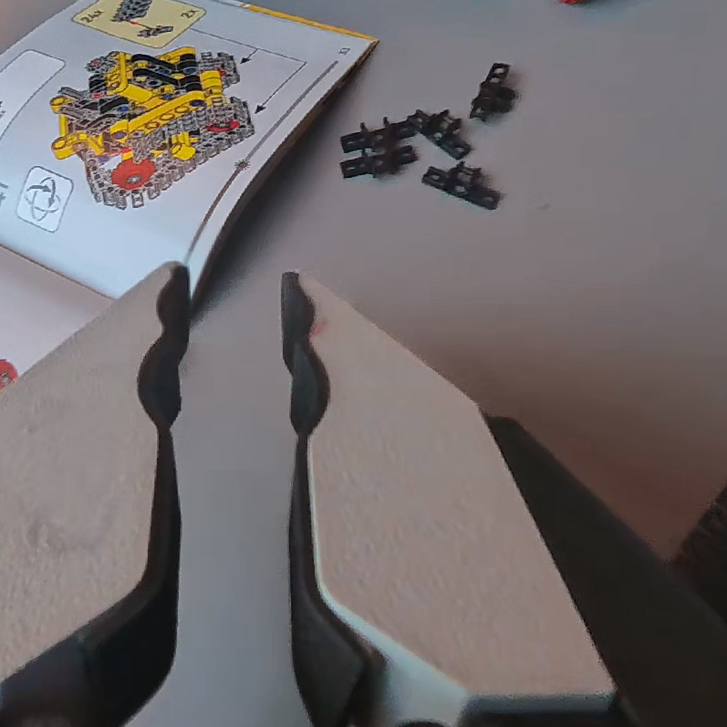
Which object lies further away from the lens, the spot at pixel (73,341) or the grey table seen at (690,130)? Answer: the grey table seen at (690,130)
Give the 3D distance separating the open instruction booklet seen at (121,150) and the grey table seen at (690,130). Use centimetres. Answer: 15.7 cm
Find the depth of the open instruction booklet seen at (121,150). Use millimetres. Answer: 198 mm
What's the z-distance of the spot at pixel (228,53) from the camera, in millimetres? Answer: 226 mm
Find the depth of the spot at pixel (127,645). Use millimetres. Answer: 68 mm
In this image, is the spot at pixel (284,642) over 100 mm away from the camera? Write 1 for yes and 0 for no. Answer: 1
